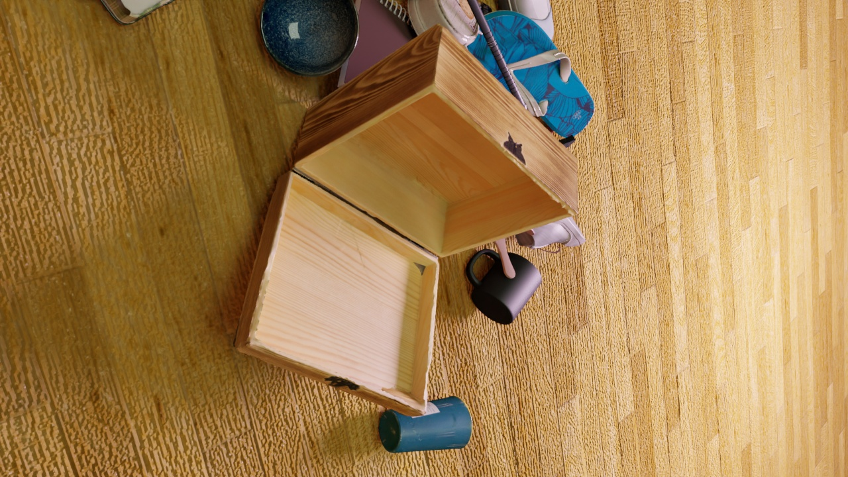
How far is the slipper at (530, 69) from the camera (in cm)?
96.3
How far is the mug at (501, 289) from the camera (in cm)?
96.7
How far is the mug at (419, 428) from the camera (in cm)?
88.3
